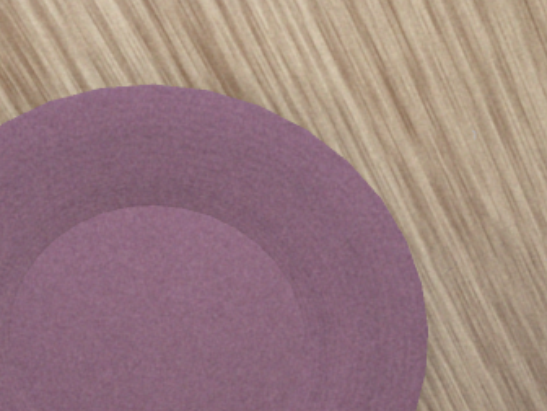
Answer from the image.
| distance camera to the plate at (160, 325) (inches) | 9.8 |
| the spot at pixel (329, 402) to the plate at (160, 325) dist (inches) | 3.3 |
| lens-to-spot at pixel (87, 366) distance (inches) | 9.9 |
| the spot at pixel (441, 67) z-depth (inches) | 9.5 |
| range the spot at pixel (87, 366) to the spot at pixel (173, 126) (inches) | 4.7 |
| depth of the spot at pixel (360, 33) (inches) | 9.2 |
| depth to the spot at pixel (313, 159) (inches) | 9.0 |
